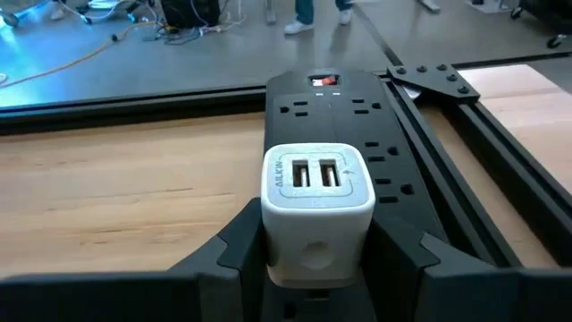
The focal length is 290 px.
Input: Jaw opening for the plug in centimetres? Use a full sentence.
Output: The span of the plug from edge to edge is 3.0 cm.
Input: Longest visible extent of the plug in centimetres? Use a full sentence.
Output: The longest visible dimension of the plug is 4.9 cm.
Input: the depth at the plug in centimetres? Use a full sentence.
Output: The distance between the lens and the plug is 8.3 cm.
